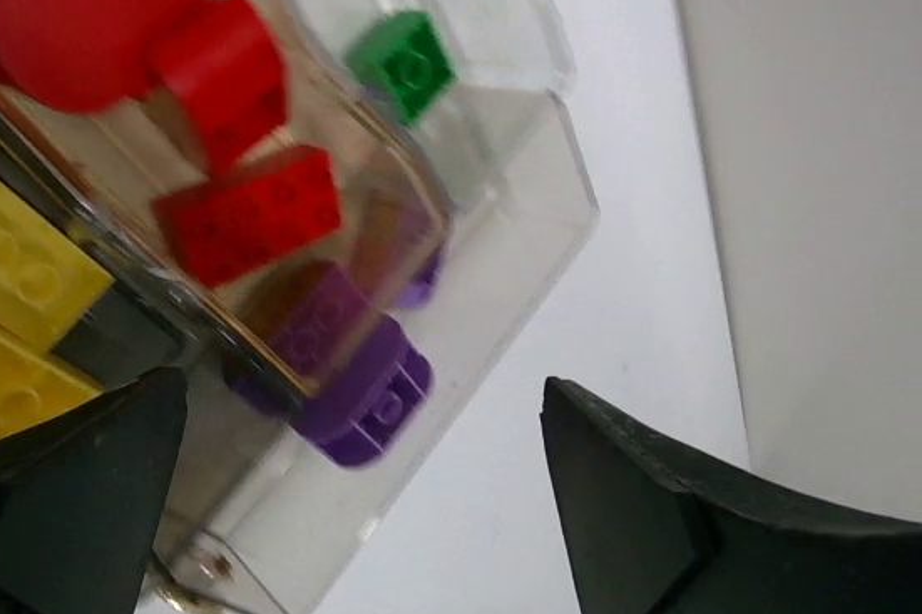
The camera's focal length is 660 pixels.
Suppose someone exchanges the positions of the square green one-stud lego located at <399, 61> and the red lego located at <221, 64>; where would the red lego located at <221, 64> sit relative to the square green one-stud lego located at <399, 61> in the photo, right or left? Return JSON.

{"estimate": "right"}

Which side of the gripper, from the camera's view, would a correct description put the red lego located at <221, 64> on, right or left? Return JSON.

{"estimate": "left"}

